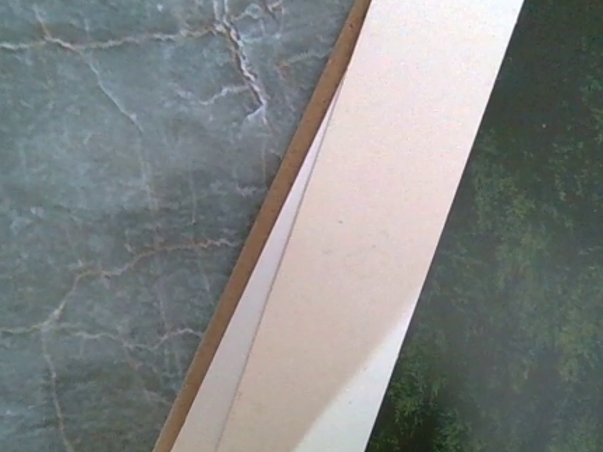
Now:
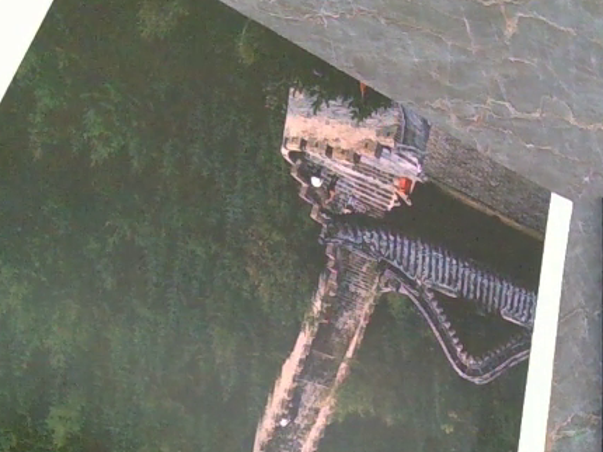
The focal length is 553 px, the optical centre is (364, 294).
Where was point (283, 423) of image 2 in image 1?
out of view
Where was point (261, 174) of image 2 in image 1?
out of view
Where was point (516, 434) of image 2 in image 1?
out of view
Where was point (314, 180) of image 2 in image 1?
out of view
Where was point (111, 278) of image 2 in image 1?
out of view
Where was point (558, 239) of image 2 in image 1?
out of view
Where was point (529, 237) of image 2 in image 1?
out of view
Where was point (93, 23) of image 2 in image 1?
out of view
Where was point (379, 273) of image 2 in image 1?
out of view
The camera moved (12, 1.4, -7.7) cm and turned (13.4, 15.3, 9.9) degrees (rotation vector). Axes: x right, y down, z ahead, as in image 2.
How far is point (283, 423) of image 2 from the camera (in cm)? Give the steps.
Same point in image 1: out of view, so can't triangulate
Estimated depth ≈ 22.4 cm
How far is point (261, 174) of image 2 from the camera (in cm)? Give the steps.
Same point in image 1: out of view, so can't triangulate
Estimated depth ≈ 24.1 cm
